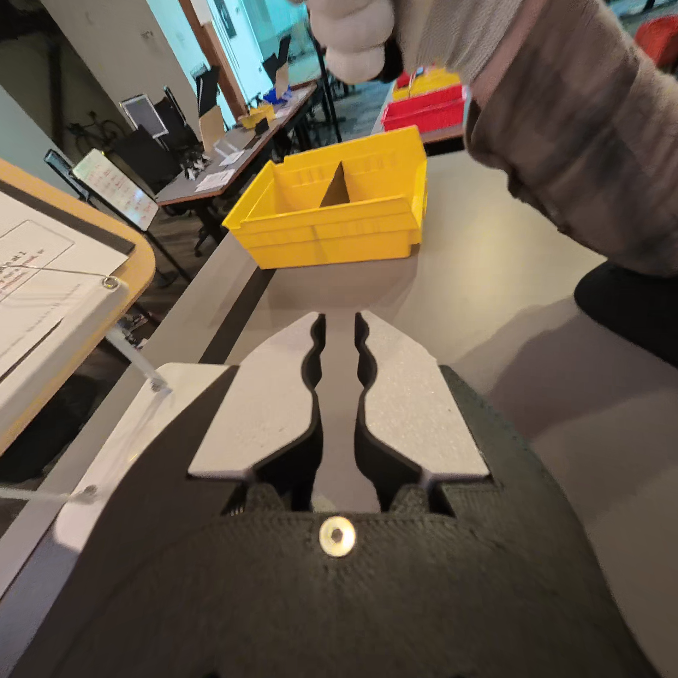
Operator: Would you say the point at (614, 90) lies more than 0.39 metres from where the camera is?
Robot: No.
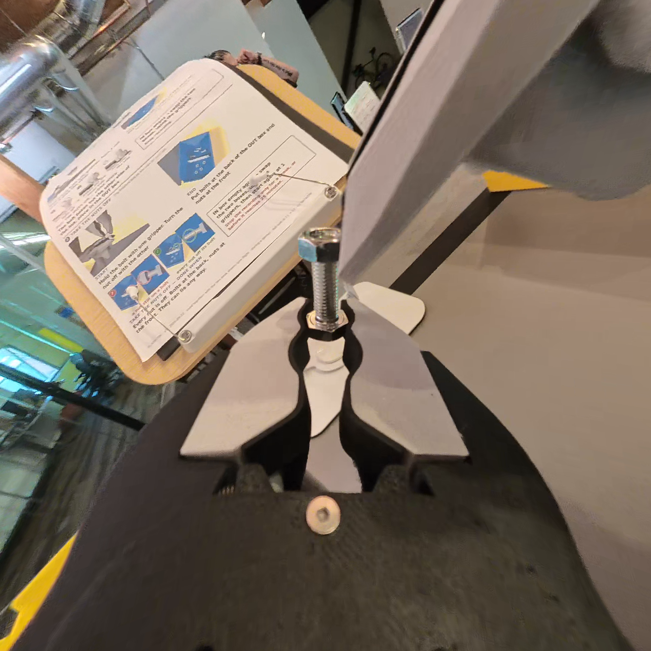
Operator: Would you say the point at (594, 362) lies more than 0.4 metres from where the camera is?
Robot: No.
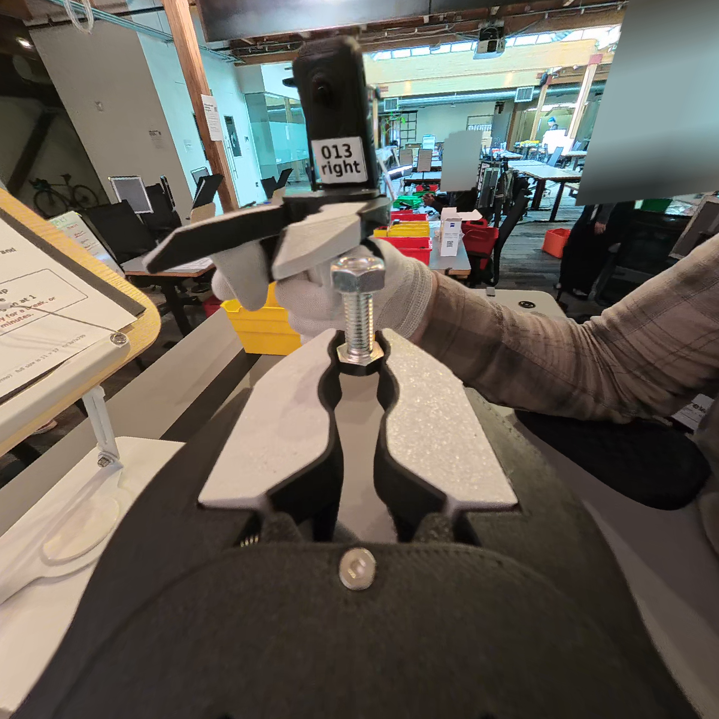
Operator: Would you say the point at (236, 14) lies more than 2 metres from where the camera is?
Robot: Yes.
